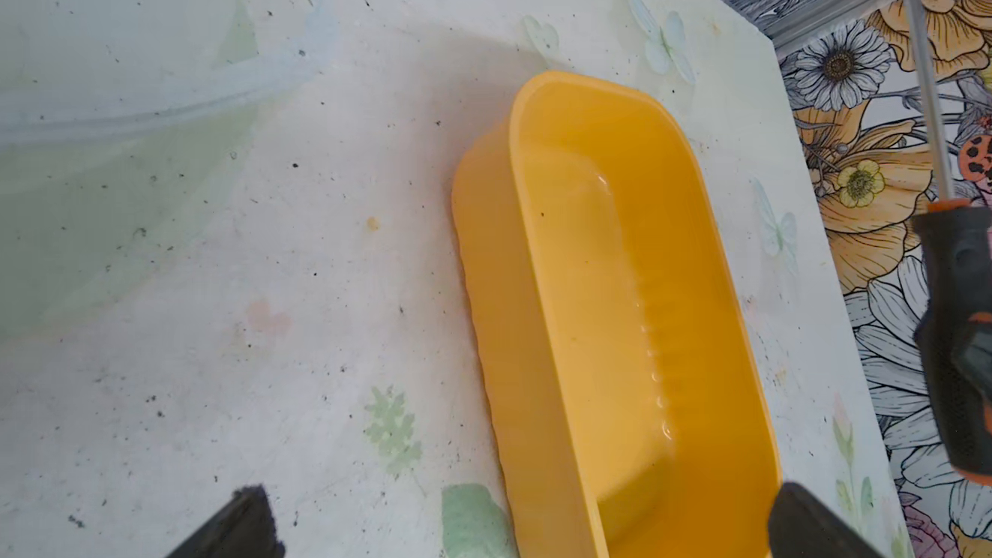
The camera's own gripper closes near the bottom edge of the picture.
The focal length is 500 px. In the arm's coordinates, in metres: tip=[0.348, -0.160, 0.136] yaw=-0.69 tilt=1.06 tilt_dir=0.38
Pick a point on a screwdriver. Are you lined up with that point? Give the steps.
Screwdriver: at (990, 454)
Spot straight below the gripper: (288, 497)
Offset right in the image ≈ 0.186 m
Offset up in the image ≈ 0.011 m
Image right, in the arm's axes = (cos(yaw), sin(yaw)) = (cos(-0.69), sin(-0.69)) = (0.771, -0.637)
Image up, in the arm's axes = (-sin(yaw), cos(yaw)) = (0.637, 0.771)
Move = offset right × image right + offset up × image up = 0.186 × (0.771, -0.637) + 0.011 × (0.637, 0.771) = (0.150, -0.110) m
Target = tip + move = (0.348, -0.160) + (0.150, -0.110) = (0.498, -0.270) m
Distance to move = √(0.150² + (-0.110)²) = 0.186 m
Lined up (within 0.02 m)? 0.186 ≥ 0.02, so no
